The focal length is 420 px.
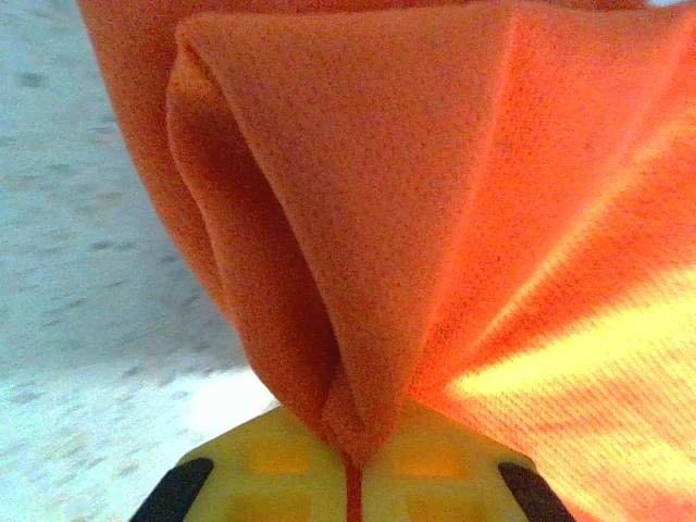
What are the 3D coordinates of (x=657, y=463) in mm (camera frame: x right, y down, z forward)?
(76, 50, 103)

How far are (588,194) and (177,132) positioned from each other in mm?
90

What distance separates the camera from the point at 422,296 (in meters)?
0.076

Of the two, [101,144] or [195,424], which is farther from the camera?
[195,424]

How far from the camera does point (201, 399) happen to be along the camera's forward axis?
0.105m

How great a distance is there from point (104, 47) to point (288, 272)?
0.055 m

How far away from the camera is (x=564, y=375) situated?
10.1cm

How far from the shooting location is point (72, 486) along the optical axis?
0.340 feet

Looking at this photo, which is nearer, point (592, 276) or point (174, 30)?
point (174, 30)

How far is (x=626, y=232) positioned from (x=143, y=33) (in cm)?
11.5

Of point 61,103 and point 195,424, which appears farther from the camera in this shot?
point 195,424

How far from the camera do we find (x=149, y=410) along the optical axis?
103 millimetres

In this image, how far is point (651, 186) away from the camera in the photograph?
0.101 metres

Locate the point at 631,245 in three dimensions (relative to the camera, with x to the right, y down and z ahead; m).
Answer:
(0.068, -0.004, 0.101)

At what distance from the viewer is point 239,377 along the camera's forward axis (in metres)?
0.105

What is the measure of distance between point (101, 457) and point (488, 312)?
100mm

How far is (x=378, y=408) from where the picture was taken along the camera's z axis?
0.241 feet

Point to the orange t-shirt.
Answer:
(435, 196)
